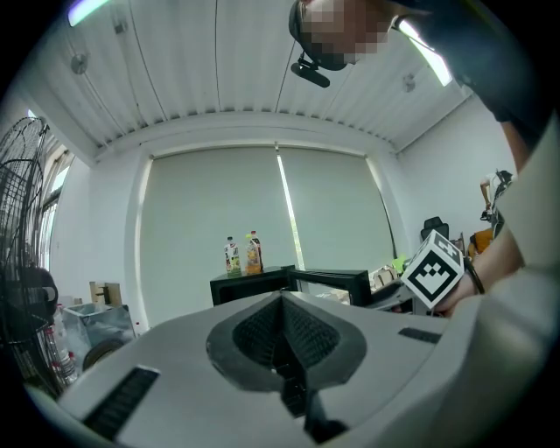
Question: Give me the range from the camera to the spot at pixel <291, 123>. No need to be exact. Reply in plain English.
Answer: The spot at pixel <291, 123> sits about 1.6 metres away.

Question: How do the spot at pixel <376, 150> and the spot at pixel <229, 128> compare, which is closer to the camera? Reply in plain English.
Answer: That would be the spot at pixel <229, 128>.

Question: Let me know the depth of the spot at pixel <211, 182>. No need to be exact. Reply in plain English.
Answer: Its depth is about 1.4 metres.

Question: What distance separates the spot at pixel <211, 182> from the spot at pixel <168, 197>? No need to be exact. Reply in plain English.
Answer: About 0.5 metres.

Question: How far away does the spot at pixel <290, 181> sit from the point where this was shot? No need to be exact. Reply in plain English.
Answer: The camera is 1.6 metres from the spot at pixel <290, 181>.

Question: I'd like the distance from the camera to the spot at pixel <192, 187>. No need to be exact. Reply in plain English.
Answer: Around 1.3 metres.

